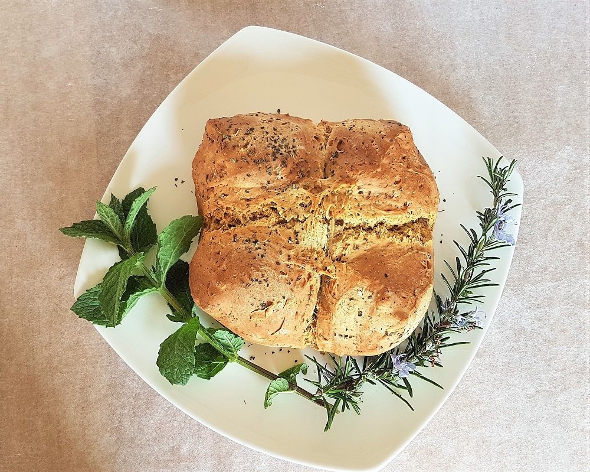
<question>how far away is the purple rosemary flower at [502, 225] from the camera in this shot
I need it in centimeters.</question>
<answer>The depth is 42.9 cm.</answer>
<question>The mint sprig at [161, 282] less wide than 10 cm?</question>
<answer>yes</answer>
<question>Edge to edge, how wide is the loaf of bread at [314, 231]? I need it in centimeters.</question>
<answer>Around 15.0 cm across.</answer>
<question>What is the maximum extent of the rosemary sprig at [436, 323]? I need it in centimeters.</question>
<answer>My estimate is 20.6 cm.</answer>
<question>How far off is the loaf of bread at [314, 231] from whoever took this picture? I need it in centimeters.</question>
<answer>The camera is 39.5 cm from the loaf of bread at [314, 231].</answer>
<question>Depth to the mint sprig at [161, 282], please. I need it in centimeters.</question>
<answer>About 41.3 cm.</answer>
